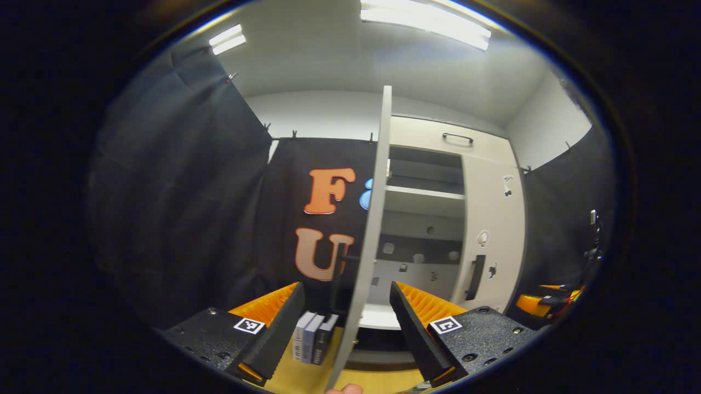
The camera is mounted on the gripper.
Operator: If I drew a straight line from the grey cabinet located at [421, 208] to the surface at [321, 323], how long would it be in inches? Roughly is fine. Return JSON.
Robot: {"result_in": 26}
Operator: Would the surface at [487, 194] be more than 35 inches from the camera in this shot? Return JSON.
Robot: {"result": false}
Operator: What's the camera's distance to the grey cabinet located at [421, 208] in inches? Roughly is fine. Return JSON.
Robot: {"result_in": 23}
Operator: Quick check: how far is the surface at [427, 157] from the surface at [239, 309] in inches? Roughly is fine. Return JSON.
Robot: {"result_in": 24}
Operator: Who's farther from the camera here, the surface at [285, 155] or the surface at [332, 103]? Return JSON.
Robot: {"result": "surface at [332, 103]"}
